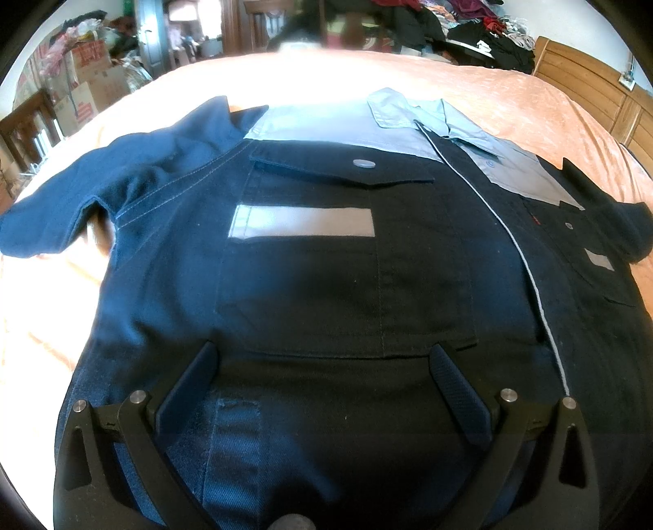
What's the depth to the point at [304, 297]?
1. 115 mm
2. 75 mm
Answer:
1.
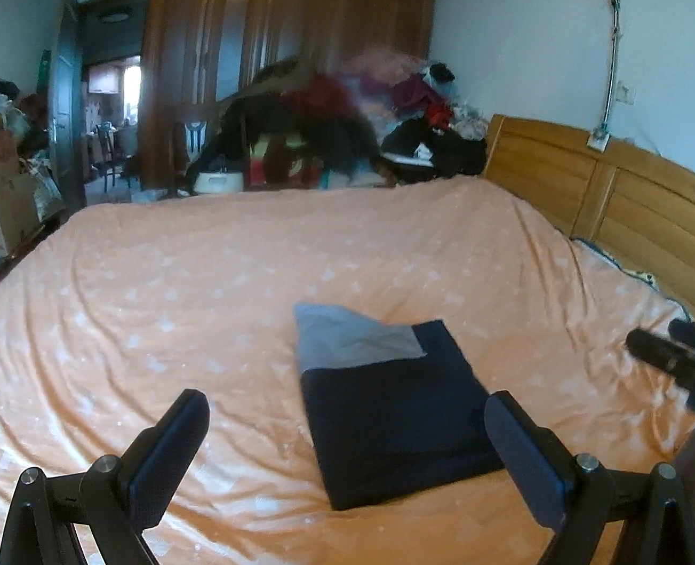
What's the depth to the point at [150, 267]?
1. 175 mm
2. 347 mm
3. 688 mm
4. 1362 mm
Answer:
3.
